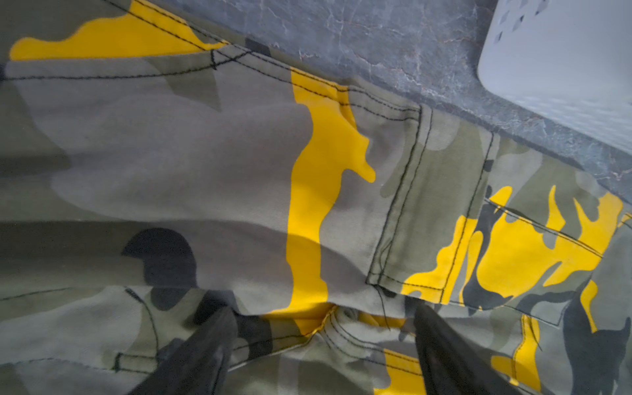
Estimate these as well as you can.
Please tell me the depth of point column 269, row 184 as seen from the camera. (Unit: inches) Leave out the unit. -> 4.9
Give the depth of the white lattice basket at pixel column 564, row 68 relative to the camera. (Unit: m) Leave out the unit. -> 0.095
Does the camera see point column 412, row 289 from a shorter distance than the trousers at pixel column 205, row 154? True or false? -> false
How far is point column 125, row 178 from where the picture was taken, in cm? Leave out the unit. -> 10.4
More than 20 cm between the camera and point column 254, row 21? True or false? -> false
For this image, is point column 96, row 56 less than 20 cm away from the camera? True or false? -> true
